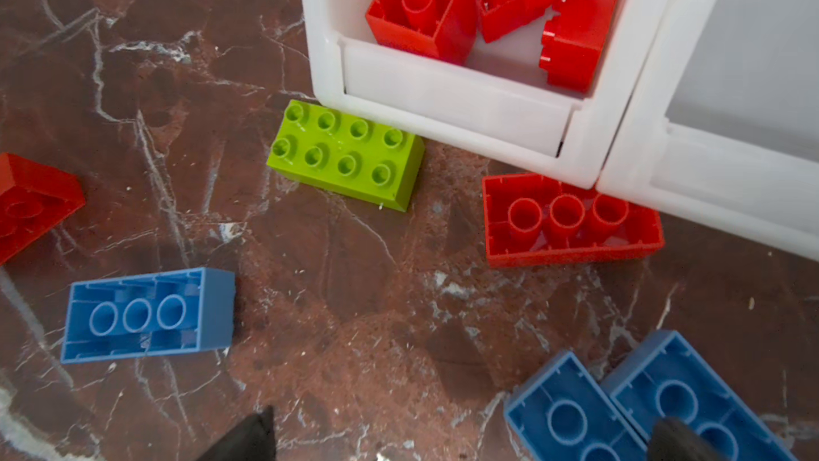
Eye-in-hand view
Report fingertip-to-lime brick range. Report lengths in cm.
Answer:
12.0
how much distance between gripper fingers and the studded blue lego near (158, 314)
Report lengths in cm.
Answer:
14.0
How do I reposition the tool tip sideways and up or down so it's aimed at the red lego near (551, 221)? Report lengths in cm. Use signs: + is left and up.
Answer:
(-3.9, 1.8)
how far forward along the gripper's pointing direction is the red lego near (551, 221) relative to the finger tips
Report lengths in cm.
Answer:
7.0
